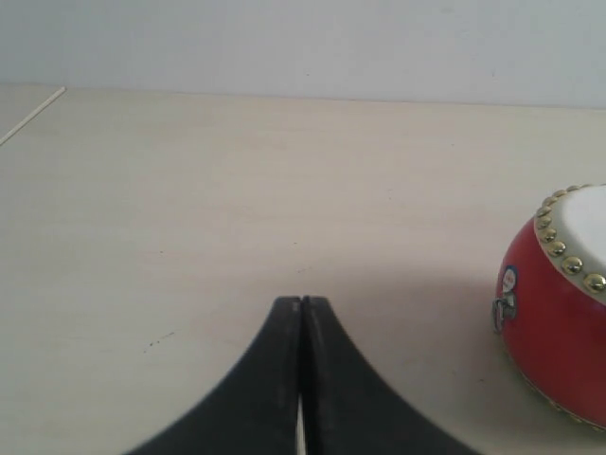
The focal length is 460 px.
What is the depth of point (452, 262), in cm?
39.0
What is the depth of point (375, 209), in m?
0.448
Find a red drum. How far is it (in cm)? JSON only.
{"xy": [550, 302], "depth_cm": 25.3}
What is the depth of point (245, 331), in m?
0.327
